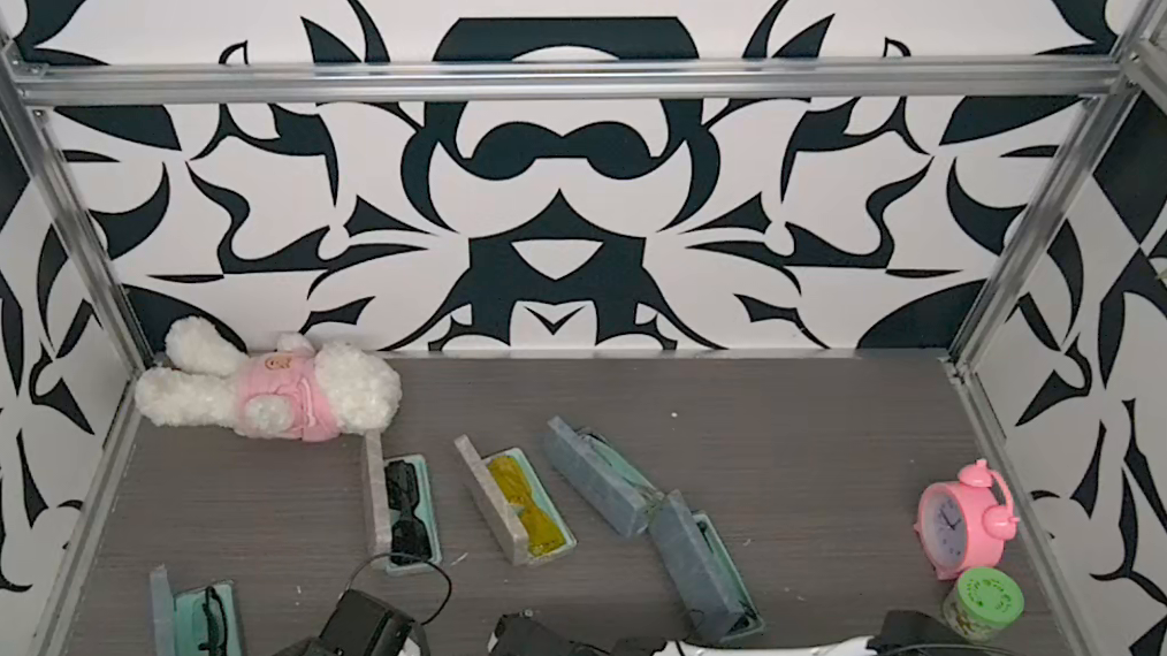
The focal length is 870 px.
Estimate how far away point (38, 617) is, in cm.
102.5
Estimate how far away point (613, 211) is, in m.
1.093
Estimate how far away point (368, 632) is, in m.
0.675
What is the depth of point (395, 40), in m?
0.931
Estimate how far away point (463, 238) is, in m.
1.131
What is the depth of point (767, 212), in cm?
110.1
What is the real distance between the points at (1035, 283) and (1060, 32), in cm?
31.5
